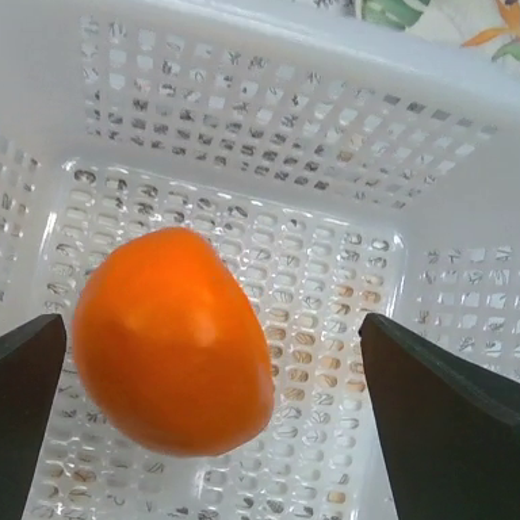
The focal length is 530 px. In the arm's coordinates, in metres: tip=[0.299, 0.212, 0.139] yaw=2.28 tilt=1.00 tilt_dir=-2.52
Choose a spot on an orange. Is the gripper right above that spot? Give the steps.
Orange: pixel (172, 340)
Spot straight below the gripper: (202, 328)
Gap right in the image ≈ -0.009 m
Gap up in the image ≈ -0.004 m
Image right, in the arm's axes = (cos(yaw), sin(yaw)) = (cos(2.28), sin(2.28)) = (-0.651, 0.759)
Image up, in the arm's axes = (-sin(yaw), cos(yaw)) = (-0.759, -0.651)
Move = gap right · image right + gap up · image up = -0.009 · (-0.651, 0.759) + (-0.004) · (-0.759, -0.651) = (0.009, -0.004) m
Goal = tip + move = (0.299, 0.212) + (0.009, -0.004) = (0.308, 0.208) m
Distance to move = √(0.009² + (-0.004)²) = 0.010 m
Lined up (within 0.02 m)? 0.010 < 0.02, so yes
